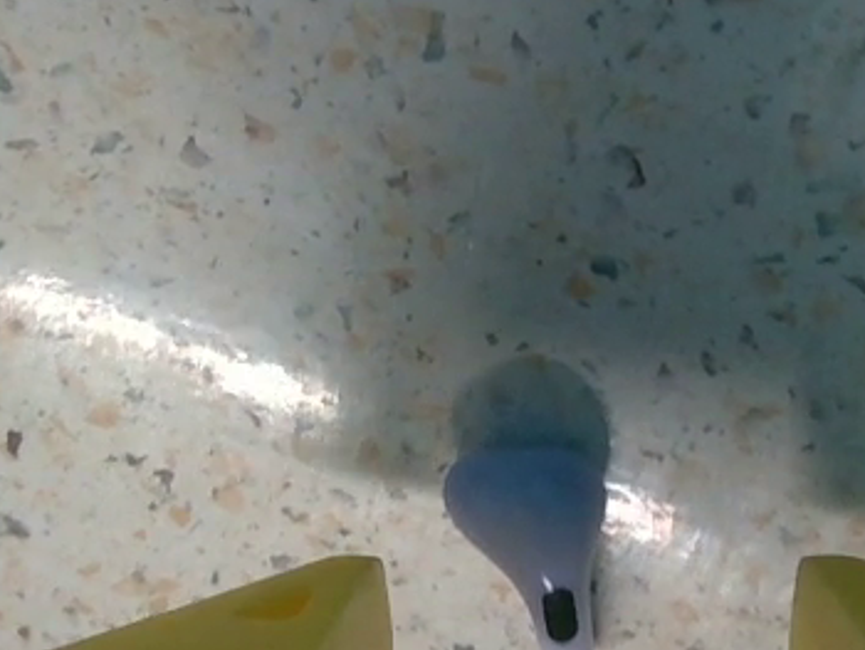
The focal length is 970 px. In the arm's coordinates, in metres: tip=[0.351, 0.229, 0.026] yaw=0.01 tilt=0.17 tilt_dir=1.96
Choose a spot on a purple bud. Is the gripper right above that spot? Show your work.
Purple bud: pixel (527, 495)
Going straight down, the gripper lands at: (589, 601)
Error right in the image ≈ -0.006 m
Error up in the image ≈ 0.009 m
Image right, in the arm's axes = (cos(yaw), sin(yaw)) = (cos(0.01), sin(0.01)) = (1.000, 0.010)
Image up, in the arm's axes = (-sin(yaw), cos(yaw)) = (-0.010, 1.000)
Move = error right × image right + error up × image up = -0.006 × (1.000, 0.010) + 0.009 × (-0.010, 1.000) = (-0.006, 0.009) m
Goal = tip + move = (0.351, 0.229) + (-0.006, 0.009) = (0.345, 0.238) m
Length of the move = √((-0.006)² + 0.009²) = 0.011 m
Lined up (within 0.02 m)? 0.011 < 0.02, so yes
